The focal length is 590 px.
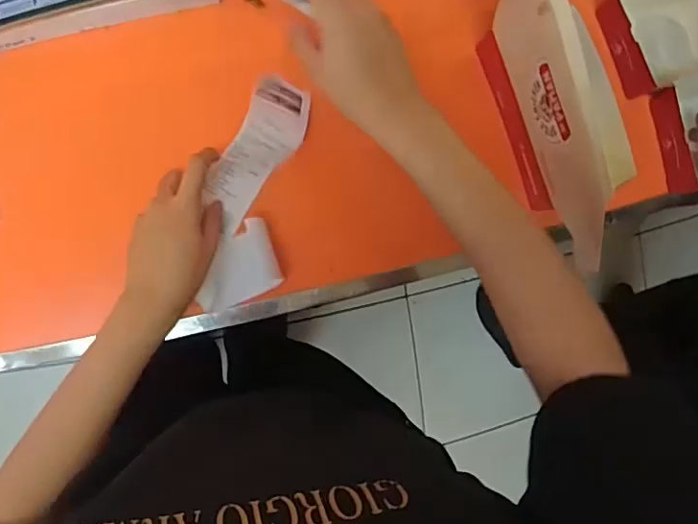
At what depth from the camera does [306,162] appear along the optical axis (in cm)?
59.9

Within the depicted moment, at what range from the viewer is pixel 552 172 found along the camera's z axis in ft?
1.707

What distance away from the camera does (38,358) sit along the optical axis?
475 millimetres

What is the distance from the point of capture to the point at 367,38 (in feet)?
1.281

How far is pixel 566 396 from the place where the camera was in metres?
1.756

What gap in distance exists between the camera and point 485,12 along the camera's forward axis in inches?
22.63

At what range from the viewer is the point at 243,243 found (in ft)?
1.674

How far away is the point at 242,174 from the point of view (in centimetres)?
51.6
